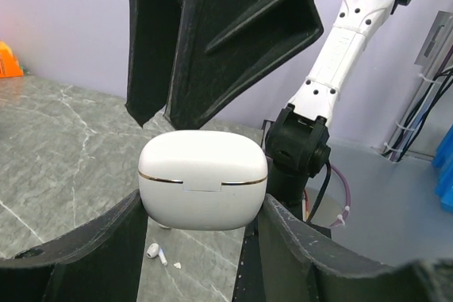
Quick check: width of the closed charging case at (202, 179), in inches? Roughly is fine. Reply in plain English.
The estimated width of the closed charging case at (202, 179) is 2 in.
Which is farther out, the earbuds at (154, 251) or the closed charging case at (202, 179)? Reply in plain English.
Comparing the closed charging case at (202, 179) and the earbuds at (154, 251), the more distant object is the earbuds.
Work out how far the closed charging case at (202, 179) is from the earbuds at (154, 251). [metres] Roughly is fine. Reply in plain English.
The straight-line distance between the closed charging case at (202, 179) and the earbuds at (154, 251) is 0.29 m.
